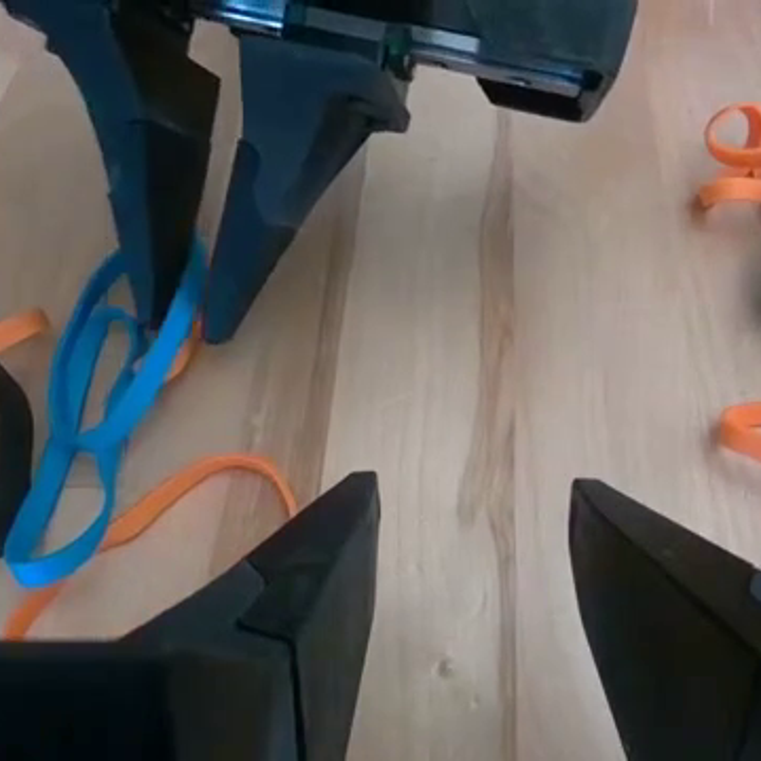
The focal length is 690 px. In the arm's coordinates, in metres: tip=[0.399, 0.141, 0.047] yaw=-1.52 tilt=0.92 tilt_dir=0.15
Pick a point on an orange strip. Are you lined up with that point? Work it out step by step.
Orange strip: at (753, 415)
Where the gripper would land if lowered vertically: (491, 589)
Offset right in the image ≈ 0.066 m
Offset up in the image ≈ 0.042 m
Image right, in the arm's axes = (cos(yaw), sin(yaw)) = (cos(-1.52), sin(-1.52)) = (0.051, -0.999)
Image up, in the arm's axes = (-sin(yaw), cos(yaw)) = (0.999, 0.051)
Move = offset right · image right + offset up · image up = 0.066 · (0.051, -0.999) + 0.042 · (0.999, 0.051) = (0.045, -0.064) m
Target = tip + move = (0.399, 0.141) + (0.045, -0.064) = (0.444, 0.077) m
Distance to move = √(0.045² + (-0.064)²) = 0.078 m
Lined up (within 0.02 m)? 0.078 ≥ 0.02, so no
